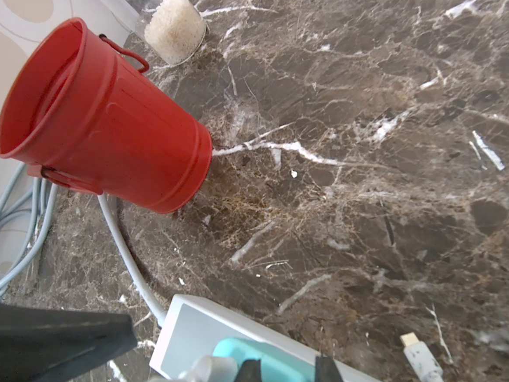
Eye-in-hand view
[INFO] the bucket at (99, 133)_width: 3.5 in
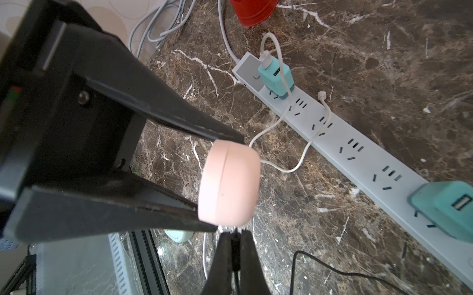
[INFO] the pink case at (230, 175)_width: 1.0 in
